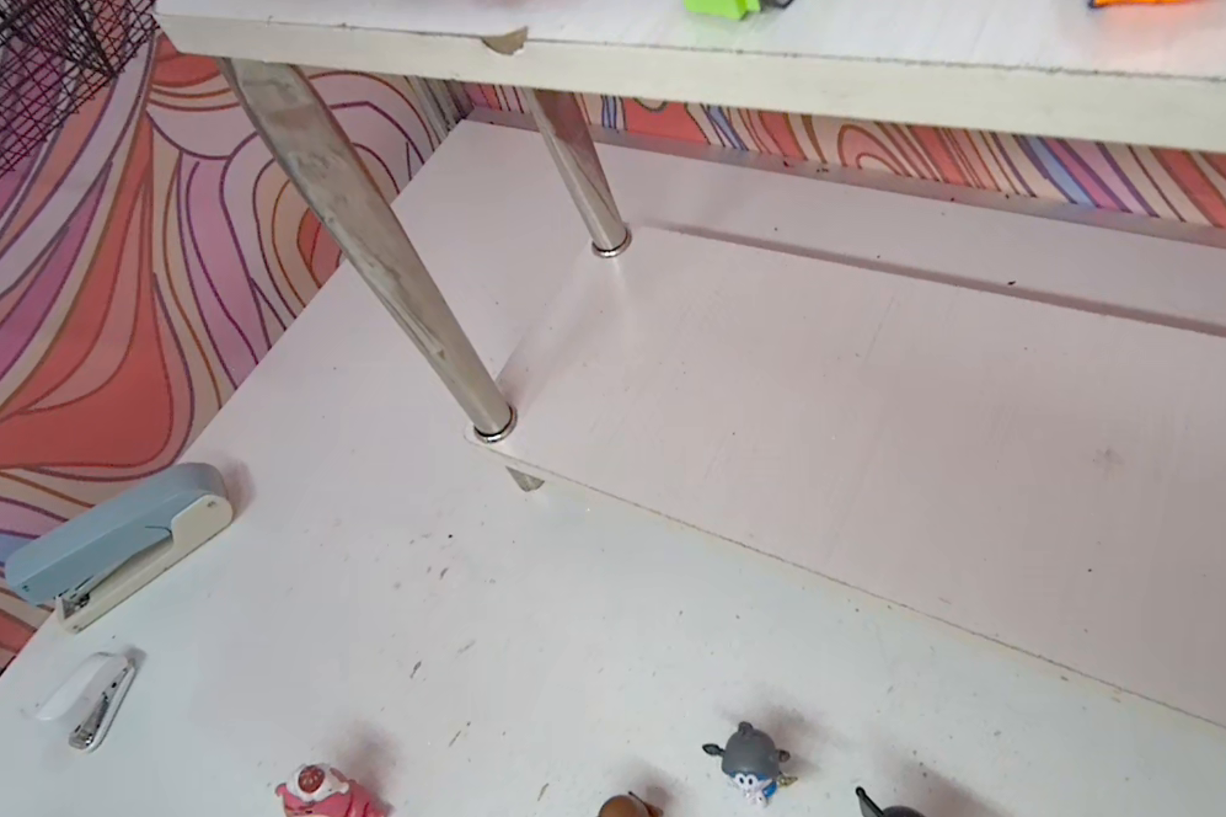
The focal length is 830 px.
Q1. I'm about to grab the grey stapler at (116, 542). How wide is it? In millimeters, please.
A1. 66mm or so.

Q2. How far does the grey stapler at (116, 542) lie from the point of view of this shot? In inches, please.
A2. I'd estimate 24.3in.

